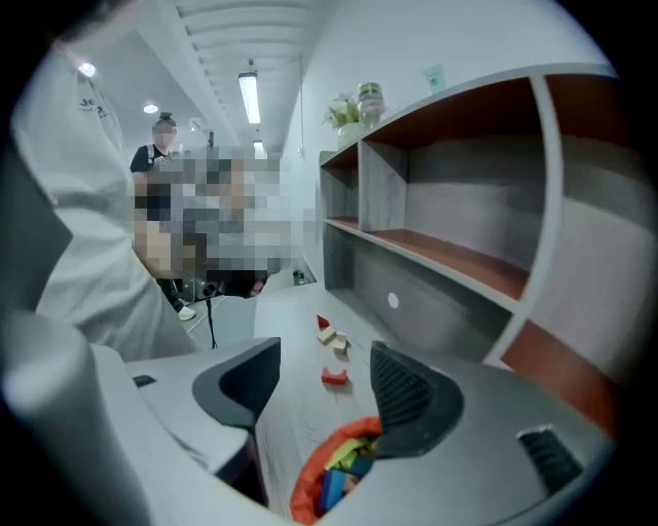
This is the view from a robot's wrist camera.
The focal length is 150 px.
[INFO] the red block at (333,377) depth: 0.320 m
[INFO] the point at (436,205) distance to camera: 0.273 m
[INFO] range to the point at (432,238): 0.282 m
